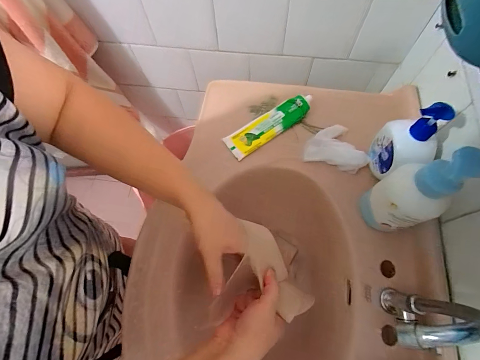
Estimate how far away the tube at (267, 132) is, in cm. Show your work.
Edge pixels: (229, 150), (311, 96)
Real size ≈ 19.7 cm
Size in the image = √((311 - 229)² + (150 - 96)²) = 98 px
Focal length ≈ 260 px
Distance = focal length × real size / size in the image = 260 × 19.7 / 98 = 52.3 cm
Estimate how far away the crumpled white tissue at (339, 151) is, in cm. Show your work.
Edge pixels: (305, 145), (368, 161)
Real size ≈ 12.5 cm
Size in the image = √((368 - 305)² + (161 - 145)²) = 65 px
Distance = focal length × real size / size in the image = 260 × 12.5 / 65 = 50.0 cm
